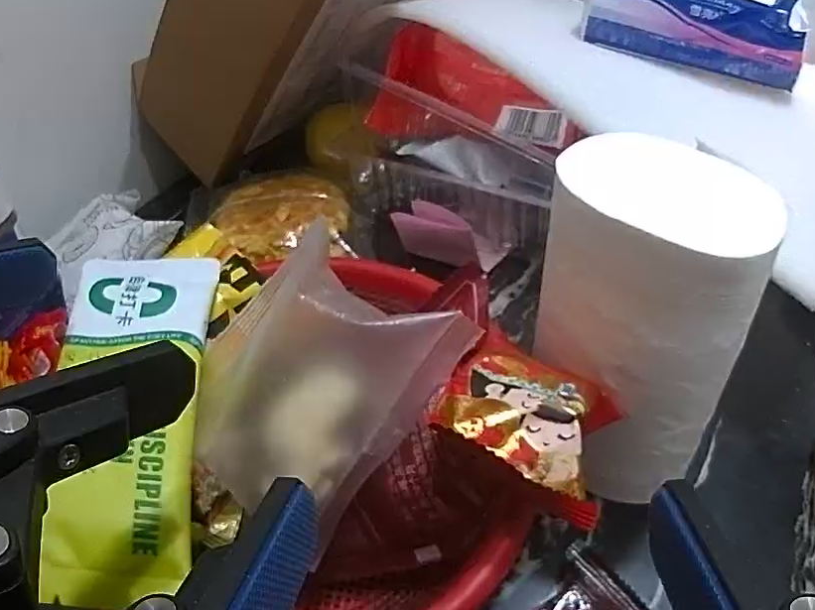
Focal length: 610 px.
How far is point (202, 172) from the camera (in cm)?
37.9
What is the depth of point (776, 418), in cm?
27.5
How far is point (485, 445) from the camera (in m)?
0.15
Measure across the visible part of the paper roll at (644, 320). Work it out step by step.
Physical span ≈ 6.8 cm
Edges: (542, 284), (738, 354)
Apparent span = √((738 − 542)² + (354 − 284)²) = 208 px
